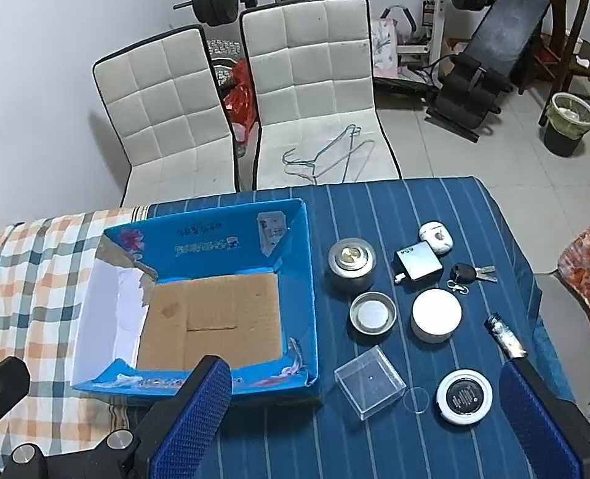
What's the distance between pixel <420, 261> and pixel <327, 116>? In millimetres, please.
roughly 855 mm
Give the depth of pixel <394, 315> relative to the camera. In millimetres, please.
roughly 503 mm
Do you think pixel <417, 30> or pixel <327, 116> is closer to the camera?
pixel <327, 116>
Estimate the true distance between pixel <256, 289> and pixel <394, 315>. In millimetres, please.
roughly 210 mm
